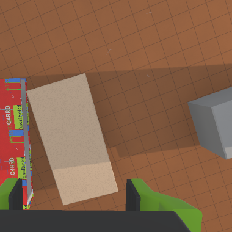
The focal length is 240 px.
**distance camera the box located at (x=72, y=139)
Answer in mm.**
Around 266 mm.

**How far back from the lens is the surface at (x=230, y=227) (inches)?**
Around 14.6 in.

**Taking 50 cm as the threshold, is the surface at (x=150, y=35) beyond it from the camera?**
No.

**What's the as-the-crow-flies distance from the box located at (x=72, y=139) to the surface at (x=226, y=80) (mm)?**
Around 210 mm.

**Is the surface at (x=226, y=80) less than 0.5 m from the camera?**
Yes.

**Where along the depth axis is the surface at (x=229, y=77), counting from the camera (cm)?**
Around 33.8 cm.

